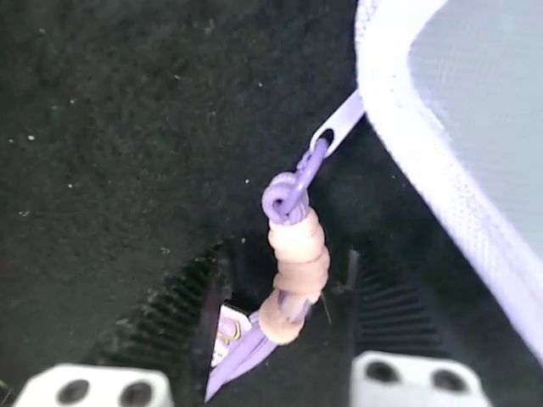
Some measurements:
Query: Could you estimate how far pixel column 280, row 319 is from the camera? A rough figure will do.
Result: 4 in
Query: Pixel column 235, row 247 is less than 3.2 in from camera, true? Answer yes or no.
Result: no
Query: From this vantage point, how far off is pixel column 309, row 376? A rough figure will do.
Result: 6 in
